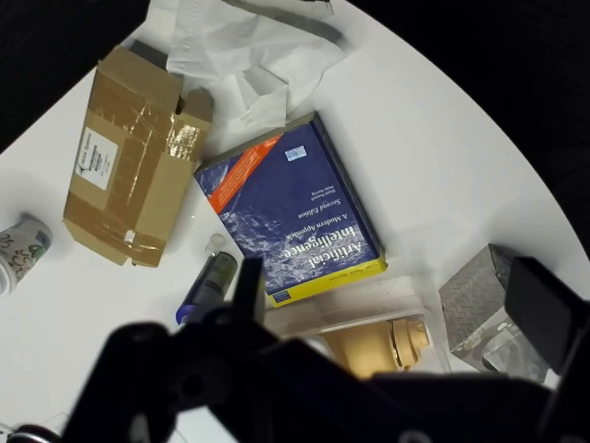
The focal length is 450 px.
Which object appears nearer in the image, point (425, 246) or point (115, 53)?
point (115, 53)

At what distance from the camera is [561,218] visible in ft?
2.065

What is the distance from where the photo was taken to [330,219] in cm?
61.1

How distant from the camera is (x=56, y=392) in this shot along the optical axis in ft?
3.083

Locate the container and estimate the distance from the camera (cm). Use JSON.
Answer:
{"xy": [332, 302], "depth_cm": 73.8}

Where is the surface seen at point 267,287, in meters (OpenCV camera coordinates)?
(-0.041, 0.099, 0.677)

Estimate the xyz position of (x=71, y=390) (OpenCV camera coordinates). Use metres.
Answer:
(-0.459, 0.347, 0.931)

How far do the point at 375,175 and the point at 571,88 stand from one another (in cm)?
97.0

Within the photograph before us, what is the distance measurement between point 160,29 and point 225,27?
0.293 ft

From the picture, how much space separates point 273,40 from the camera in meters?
0.551

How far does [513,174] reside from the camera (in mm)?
609

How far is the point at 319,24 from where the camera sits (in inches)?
21.84

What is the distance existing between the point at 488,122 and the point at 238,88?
327mm

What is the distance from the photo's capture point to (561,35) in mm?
1214

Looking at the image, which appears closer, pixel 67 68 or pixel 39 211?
pixel 39 211

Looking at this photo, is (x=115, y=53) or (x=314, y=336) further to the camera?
(x=314, y=336)

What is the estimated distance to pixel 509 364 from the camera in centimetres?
56.1

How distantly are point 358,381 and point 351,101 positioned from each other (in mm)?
544
